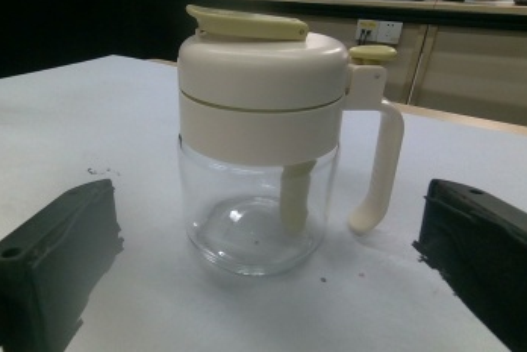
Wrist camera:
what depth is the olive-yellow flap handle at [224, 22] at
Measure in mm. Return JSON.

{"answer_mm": 132}

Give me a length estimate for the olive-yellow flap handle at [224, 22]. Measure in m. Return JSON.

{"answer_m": 0.047}

